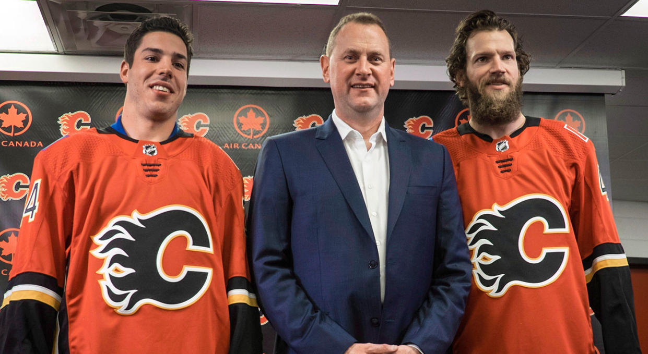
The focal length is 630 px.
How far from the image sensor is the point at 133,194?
1867 mm

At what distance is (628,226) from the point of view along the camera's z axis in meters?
8.40

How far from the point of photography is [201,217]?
6.25 ft

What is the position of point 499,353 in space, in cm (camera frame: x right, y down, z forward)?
(54, 55, 196)

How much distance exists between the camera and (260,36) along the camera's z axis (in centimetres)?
379

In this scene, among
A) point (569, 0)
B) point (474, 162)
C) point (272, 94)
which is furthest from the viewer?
point (272, 94)

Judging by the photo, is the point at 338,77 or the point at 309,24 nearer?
the point at 338,77

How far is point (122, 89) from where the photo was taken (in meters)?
4.00

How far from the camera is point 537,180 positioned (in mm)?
2098

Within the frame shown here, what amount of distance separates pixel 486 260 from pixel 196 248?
92 centimetres

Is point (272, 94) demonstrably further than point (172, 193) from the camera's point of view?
Yes

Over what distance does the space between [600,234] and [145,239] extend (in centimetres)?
145

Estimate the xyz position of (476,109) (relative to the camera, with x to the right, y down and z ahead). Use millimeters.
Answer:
(551, -244, 2271)

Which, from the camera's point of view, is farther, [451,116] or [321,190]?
[451,116]

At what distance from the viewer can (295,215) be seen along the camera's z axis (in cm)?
185

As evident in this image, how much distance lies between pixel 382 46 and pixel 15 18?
2578mm

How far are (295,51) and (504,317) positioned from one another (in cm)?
248

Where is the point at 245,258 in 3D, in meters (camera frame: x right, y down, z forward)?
(-0.24, 0.25, 1.94)

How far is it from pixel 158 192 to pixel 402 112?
2.53 metres

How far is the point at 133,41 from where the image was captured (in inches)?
83.3

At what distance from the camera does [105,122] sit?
3.92 m

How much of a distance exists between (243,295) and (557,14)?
2671mm

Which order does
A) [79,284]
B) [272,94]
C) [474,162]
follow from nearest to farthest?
[79,284]
[474,162]
[272,94]
